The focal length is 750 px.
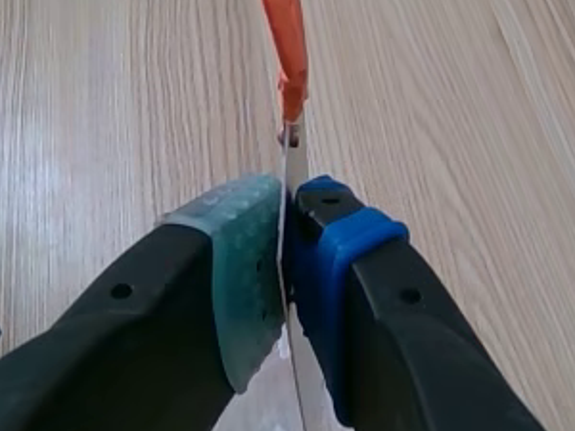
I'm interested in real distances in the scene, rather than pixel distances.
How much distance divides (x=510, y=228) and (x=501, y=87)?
0.09m

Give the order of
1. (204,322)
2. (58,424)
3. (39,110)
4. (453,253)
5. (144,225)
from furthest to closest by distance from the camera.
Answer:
1. (39,110)
2. (144,225)
3. (453,253)
4. (204,322)
5. (58,424)

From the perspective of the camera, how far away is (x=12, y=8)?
0.52 metres

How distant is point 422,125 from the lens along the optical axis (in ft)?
1.36

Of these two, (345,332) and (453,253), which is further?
(453,253)

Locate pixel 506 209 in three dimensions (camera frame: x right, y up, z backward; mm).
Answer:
(114, 3, -381)

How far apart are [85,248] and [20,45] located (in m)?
0.17

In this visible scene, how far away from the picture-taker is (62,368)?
0.08 metres

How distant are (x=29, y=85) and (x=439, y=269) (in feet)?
0.93

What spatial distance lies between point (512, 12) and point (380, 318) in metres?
0.40

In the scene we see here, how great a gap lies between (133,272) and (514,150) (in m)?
0.34

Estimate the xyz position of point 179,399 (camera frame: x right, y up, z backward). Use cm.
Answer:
(-1.3, -2.3, -9.7)

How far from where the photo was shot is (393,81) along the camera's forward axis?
43.4cm

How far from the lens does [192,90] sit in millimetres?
456

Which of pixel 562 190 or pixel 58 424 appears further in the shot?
pixel 562 190

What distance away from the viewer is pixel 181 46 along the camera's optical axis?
0.47 meters

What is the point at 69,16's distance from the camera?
0.51 metres

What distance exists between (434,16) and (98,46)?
0.21 m

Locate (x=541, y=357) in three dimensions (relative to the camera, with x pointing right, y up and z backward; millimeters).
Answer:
(118, -66, -341)

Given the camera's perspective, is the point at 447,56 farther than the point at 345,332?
Yes

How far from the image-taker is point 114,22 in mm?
497

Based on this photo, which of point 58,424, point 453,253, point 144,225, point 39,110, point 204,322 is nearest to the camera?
point 58,424

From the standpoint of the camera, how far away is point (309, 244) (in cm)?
11.1
